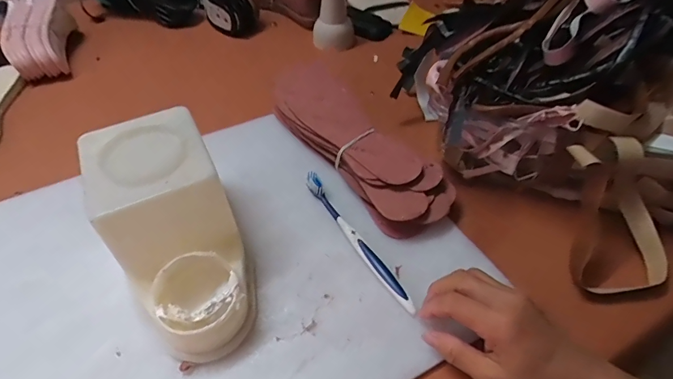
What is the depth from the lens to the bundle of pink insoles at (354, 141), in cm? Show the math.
Edges: (292, 69), (434, 222)
Real size across the line of sight ≈ 25.7 cm
Size in the image = √((434 − 292)² + (222 − 69)²) = 209 px
Focal length ≈ 410 px
Distance from the camera = focal length × real size ÷ size in the image = 410 × 25.7 ÷ 209 = 50.4 cm
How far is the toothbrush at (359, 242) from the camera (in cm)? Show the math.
Edges: (307, 174), (413, 313)
Real size across the line of sight ≈ 17.8 cm
Size in the image = √((413 − 307)² + (313 − 174)²) = 175 px
Distance from the camera = focal length × real size ÷ size in the image = 410 × 17.8 ÷ 175 = 41.7 cm
